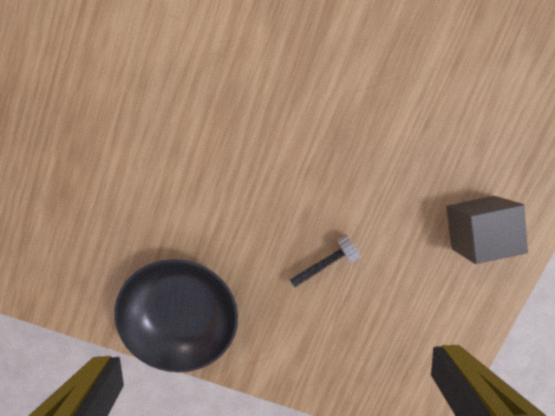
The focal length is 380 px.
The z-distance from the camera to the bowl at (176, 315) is 42.3 cm.
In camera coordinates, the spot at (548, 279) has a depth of 124.5 cm.
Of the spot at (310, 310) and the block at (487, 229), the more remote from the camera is the spot at (310, 310).
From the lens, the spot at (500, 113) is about 39.3 cm away.
